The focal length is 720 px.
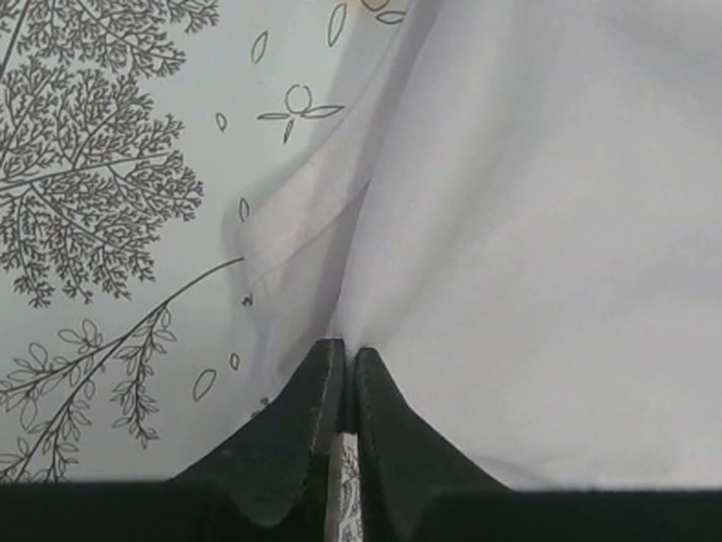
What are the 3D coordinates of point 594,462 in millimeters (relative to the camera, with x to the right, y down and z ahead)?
(61, 50, 189)

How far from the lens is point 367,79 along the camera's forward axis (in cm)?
17.8

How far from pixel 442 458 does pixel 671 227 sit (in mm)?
129

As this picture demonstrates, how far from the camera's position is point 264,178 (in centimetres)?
17.2

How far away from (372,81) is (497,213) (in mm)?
44

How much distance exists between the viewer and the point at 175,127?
0.162 m

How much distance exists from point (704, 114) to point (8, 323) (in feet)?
0.581

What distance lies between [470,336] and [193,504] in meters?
0.141

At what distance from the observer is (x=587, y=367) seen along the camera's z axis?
18.6 cm

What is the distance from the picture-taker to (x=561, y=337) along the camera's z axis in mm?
182

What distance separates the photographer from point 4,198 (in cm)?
15.2

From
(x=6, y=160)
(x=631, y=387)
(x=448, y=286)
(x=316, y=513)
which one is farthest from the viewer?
(x=631, y=387)

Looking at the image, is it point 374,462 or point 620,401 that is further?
point 620,401

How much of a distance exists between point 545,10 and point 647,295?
0.078 metres

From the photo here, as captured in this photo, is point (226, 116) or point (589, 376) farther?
point (589, 376)

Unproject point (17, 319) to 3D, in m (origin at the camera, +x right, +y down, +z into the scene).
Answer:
(-0.076, 0.011, 0.157)

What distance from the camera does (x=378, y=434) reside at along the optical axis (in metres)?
0.095

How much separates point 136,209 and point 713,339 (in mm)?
155

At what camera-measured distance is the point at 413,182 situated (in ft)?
0.537

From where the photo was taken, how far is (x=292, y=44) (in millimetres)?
169

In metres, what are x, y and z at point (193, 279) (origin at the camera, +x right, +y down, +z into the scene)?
(-0.040, 0.002, 0.170)

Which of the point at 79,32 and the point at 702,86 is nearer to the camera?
the point at 79,32

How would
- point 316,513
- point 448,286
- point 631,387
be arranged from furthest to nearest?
point 631,387
point 448,286
point 316,513
